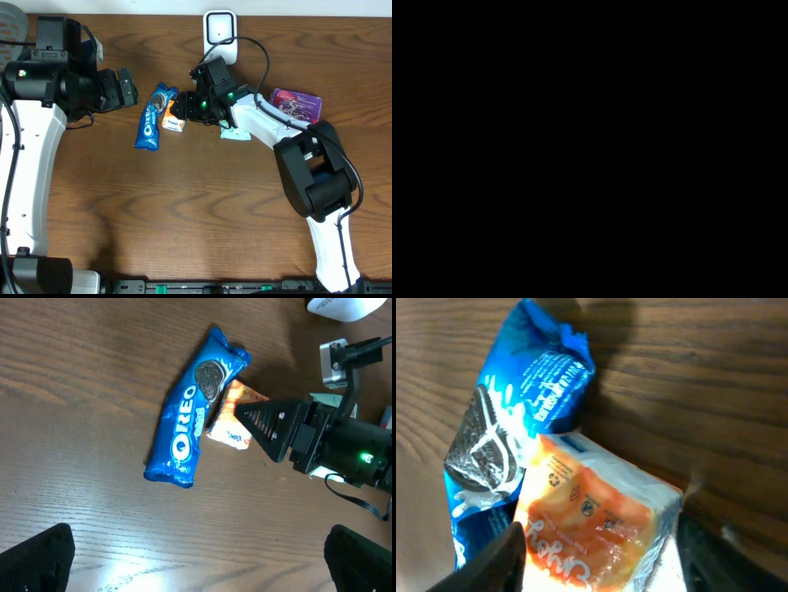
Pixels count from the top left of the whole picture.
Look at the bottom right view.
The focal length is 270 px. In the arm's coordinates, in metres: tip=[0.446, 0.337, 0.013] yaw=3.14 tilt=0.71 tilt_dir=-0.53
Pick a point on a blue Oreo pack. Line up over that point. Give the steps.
Blue Oreo pack: pixel (511, 412)
Going straight down, the gripper lands at: (593, 541)
Error right in the image ~ -0.029 m
Error up in the image ~ 0.046 m
Image right, in the arm's axes = (cos(yaw), sin(yaw)) = (cos(3.14), sin(3.14)) = (-1.000, 0.002)
Image up, in the arm's axes = (-sin(yaw), cos(yaw)) = (-0.002, -1.000)
Move = error right * image right + error up * image up = -0.029 * (-1.000, 0.002) + 0.046 * (-0.002, -1.000) = (0.029, -0.046) m
Target = tip + move = (0.446, 0.337) + (0.029, -0.046) = (0.475, 0.291) m
Distance to move = sqrt(0.029**2 + (-0.046)**2) = 0.054 m
Lined up before moving (within 0.02 m)? 0.054 >= 0.02, so no
